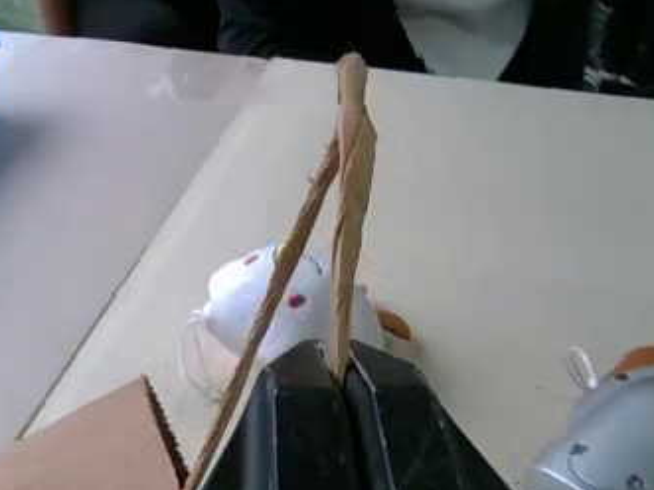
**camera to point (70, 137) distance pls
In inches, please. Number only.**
21.7

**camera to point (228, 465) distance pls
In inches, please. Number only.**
2.7

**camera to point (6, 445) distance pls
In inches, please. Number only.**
11.7

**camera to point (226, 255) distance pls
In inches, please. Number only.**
16.9

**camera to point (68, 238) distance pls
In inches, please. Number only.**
17.2

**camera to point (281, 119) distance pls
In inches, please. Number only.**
23.5

